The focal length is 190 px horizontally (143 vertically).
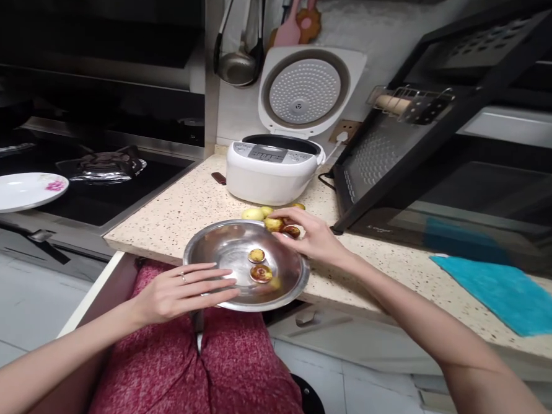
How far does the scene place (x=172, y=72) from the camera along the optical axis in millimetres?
505

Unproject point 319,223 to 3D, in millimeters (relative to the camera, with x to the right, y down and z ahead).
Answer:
(63, 33, 312)

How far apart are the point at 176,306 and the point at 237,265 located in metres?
0.153

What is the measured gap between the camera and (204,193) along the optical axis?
0.519 m

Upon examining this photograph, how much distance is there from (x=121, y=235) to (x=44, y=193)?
0.892ft

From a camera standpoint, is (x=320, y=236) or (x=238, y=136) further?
(x=238, y=136)

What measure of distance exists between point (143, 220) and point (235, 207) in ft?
0.733

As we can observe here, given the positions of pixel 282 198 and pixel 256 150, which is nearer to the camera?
pixel 256 150

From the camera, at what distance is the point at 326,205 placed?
23.88 inches

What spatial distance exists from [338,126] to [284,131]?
0.183 meters

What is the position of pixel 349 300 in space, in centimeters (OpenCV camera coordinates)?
(12.0, 20.8, 35.6)

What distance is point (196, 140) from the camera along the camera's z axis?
865mm

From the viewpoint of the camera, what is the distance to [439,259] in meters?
0.516

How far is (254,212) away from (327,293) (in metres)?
0.239

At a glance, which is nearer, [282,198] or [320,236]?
[320,236]

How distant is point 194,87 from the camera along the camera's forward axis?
20.33 inches

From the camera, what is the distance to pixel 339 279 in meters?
0.389

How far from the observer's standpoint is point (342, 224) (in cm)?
48.8

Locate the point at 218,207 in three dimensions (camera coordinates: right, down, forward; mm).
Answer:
(-149, 0, 484)

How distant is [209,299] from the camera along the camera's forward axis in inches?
9.03

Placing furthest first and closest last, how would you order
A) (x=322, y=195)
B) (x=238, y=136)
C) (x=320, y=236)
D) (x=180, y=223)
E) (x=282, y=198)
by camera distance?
(x=238, y=136) → (x=322, y=195) → (x=282, y=198) → (x=180, y=223) → (x=320, y=236)

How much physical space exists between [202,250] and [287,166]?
275 mm

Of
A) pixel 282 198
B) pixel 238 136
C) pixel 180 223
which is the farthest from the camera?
pixel 238 136
